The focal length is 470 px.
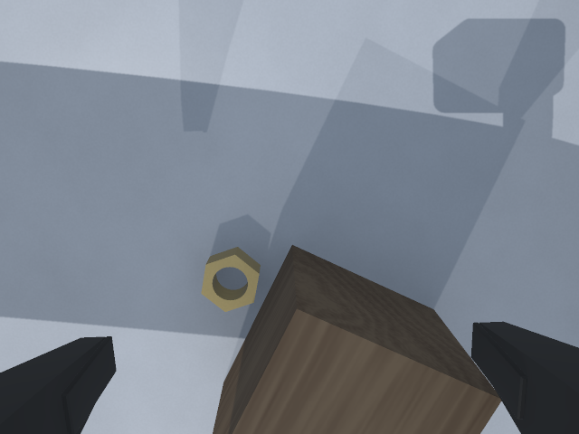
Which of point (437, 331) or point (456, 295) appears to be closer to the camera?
point (437, 331)

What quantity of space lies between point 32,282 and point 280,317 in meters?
0.105

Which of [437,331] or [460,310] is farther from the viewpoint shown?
[460,310]

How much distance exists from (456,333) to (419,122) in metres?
0.084

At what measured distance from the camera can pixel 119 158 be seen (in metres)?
0.167

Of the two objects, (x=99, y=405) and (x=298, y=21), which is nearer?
(x=298, y=21)

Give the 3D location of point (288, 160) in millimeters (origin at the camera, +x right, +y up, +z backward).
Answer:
(0, 20, -168)

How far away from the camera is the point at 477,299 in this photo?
18.1cm

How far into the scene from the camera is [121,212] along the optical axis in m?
0.171

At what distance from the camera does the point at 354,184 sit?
170 mm

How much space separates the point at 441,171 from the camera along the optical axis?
6.68 inches

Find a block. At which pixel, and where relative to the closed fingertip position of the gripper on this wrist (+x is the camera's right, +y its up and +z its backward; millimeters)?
[349, 362], offset (15, -2, 7)

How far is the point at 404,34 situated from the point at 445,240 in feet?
0.246

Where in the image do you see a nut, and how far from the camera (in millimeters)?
(223, 293), 173 millimeters

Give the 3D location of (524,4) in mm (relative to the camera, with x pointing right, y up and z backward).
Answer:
(79, 72, -158)

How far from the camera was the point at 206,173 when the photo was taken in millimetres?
169

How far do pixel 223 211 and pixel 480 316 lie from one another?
108 mm

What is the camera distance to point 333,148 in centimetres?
16.7

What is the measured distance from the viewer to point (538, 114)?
0.166m
